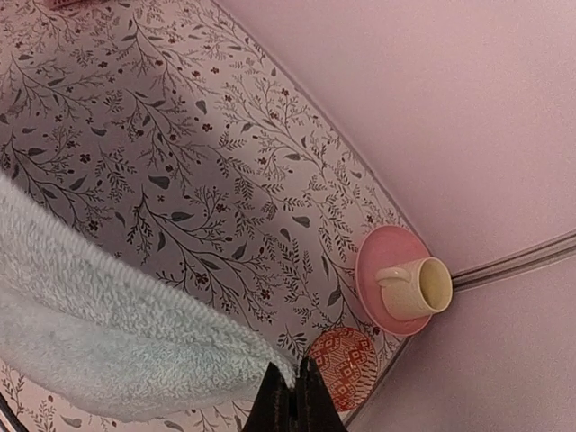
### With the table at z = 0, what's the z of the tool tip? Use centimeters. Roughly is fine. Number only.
31

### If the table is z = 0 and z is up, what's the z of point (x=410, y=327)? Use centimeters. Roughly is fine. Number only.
2

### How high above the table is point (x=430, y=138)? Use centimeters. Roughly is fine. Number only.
14

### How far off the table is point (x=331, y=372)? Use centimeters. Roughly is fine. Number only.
5

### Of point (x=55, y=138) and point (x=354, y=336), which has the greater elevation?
point (x=354, y=336)

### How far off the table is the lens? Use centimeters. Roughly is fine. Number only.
40

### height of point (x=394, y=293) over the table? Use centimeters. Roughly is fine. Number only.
4

